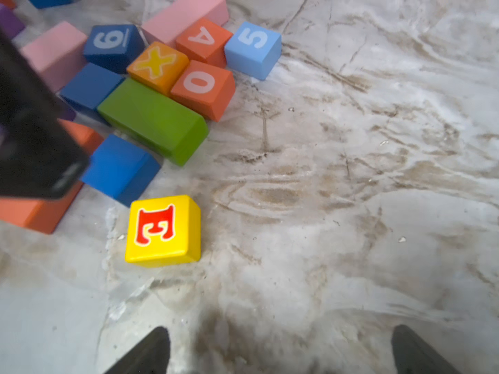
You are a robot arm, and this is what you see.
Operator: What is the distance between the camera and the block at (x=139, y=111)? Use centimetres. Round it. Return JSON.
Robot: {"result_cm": 14}
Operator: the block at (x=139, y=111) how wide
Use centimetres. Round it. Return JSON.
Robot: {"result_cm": 3}
